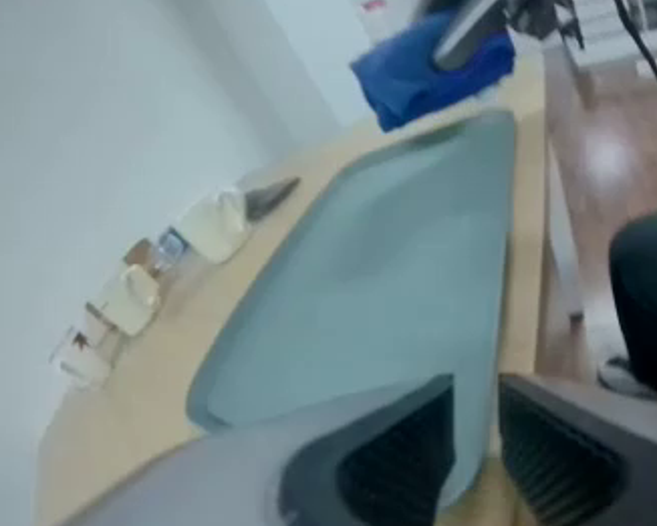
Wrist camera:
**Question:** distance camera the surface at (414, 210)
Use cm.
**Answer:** 24.8 centimeters or so.

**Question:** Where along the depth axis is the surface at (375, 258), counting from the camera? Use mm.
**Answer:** Roughly 236 millimeters.

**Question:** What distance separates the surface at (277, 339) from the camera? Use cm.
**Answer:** Roughly 24.5 centimeters.

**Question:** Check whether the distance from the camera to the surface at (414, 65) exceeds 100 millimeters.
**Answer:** yes

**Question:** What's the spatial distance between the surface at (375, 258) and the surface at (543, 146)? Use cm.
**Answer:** About 17.0 centimeters, straight-line.

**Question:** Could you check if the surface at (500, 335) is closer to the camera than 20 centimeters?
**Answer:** yes

